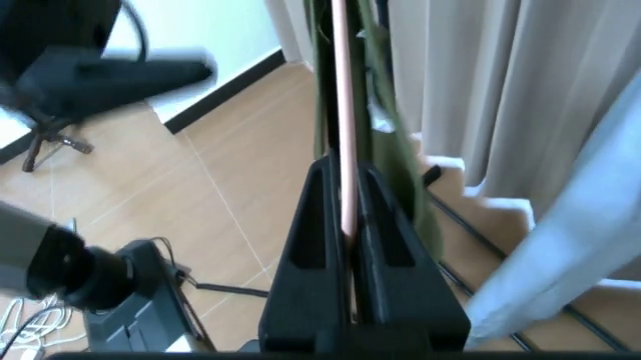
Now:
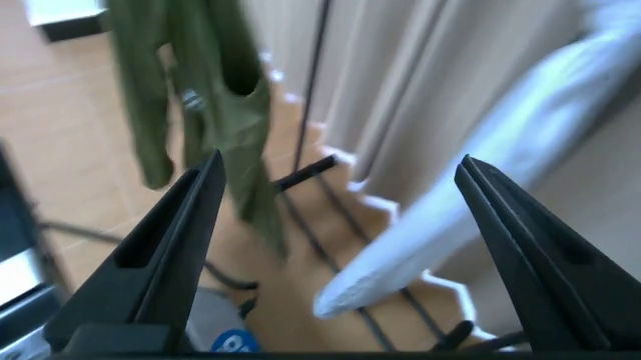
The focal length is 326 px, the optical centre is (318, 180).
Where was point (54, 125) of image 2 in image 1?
[190, 200]
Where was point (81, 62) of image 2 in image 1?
[198, 142]
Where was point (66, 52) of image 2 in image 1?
[186, 137]
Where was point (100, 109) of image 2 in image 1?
[219, 177]
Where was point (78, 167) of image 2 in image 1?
[213, 231]
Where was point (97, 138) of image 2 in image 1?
[222, 203]
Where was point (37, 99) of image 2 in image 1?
[175, 182]
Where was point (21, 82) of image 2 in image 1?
[162, 171]
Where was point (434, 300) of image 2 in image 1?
[612, 309]
